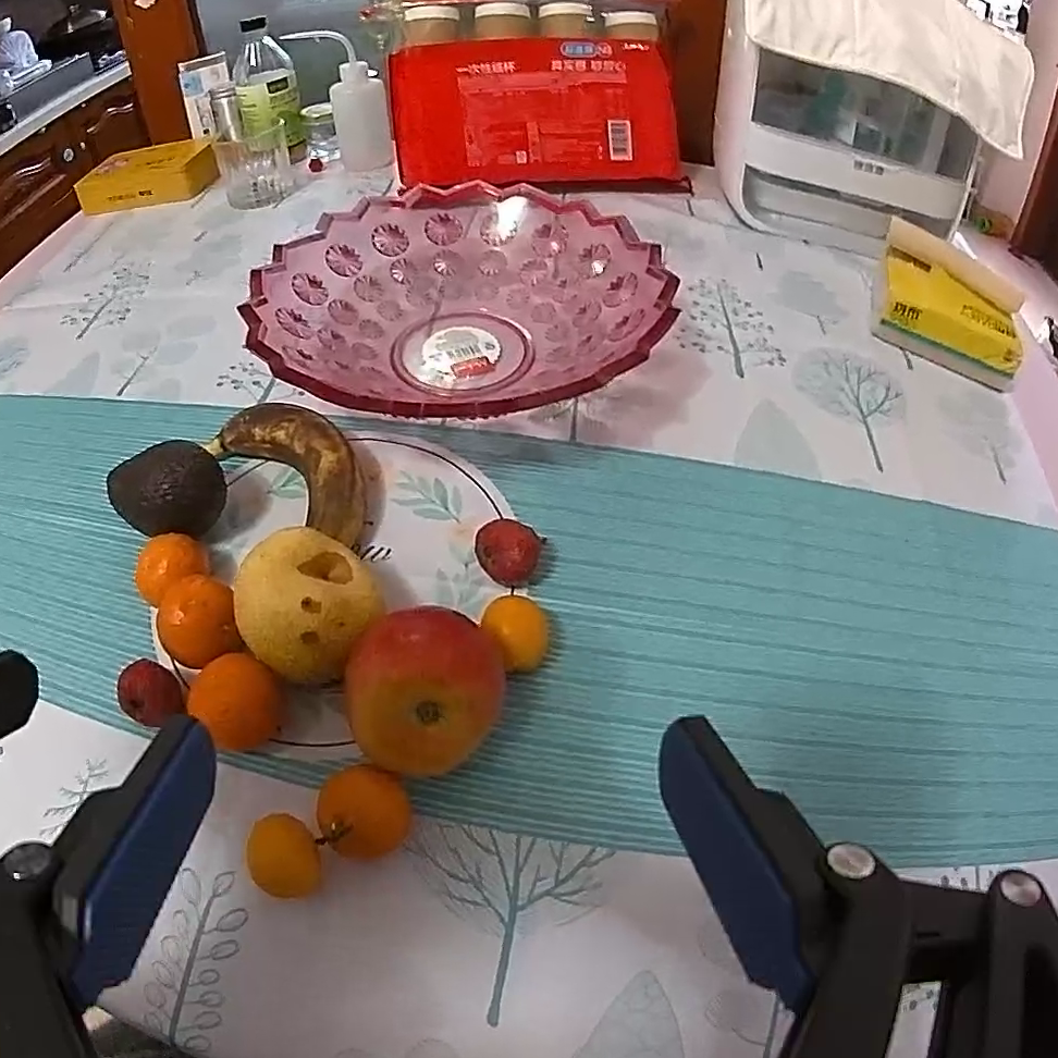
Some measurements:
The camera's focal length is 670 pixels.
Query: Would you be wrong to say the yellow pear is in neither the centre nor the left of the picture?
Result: yes
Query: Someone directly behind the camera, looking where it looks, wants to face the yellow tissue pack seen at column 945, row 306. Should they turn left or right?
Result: right
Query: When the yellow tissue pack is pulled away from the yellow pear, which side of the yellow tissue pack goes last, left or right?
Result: left
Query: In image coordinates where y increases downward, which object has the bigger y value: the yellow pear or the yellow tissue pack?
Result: the yellow pear
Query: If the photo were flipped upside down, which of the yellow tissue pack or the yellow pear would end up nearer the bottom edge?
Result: the yellow tissue pack
